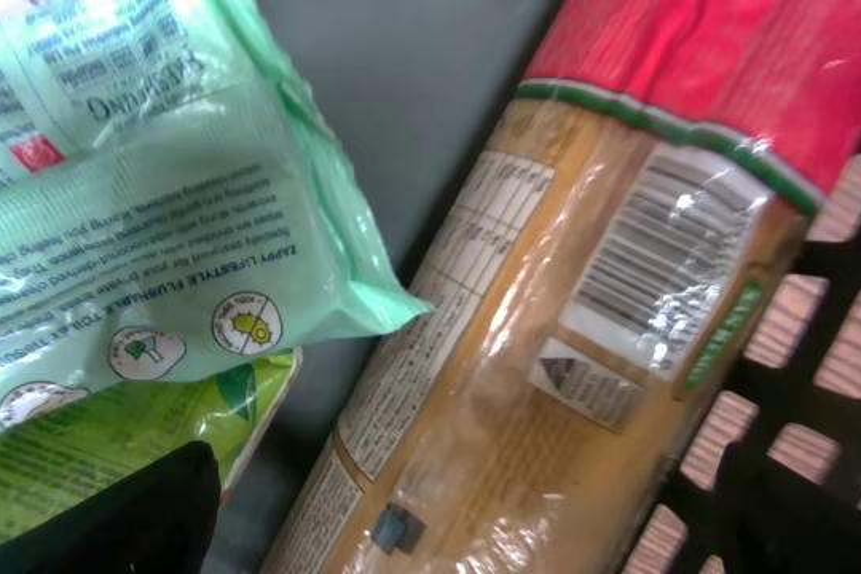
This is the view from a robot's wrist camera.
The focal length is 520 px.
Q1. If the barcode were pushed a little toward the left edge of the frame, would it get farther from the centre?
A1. No

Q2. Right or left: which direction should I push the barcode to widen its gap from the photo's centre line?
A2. Right

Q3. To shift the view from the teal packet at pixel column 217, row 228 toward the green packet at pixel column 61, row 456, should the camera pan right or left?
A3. Left

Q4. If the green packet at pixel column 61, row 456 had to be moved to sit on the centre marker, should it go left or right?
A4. Right

